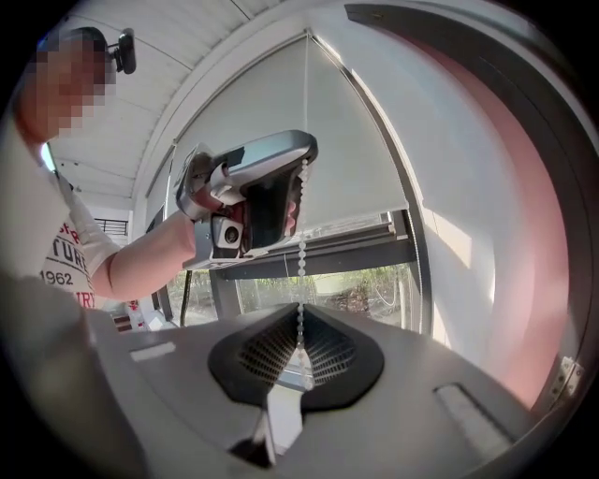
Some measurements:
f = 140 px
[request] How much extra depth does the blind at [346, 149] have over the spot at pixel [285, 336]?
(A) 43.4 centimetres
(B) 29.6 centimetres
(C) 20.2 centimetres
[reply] B
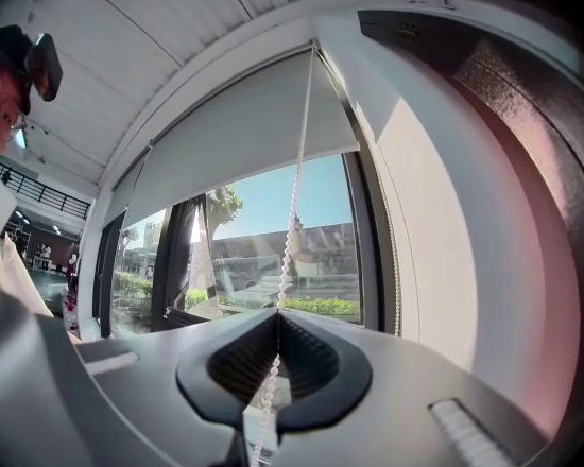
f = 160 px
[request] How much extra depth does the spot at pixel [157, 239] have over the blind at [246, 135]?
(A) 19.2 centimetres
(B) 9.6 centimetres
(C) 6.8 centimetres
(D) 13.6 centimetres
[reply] B
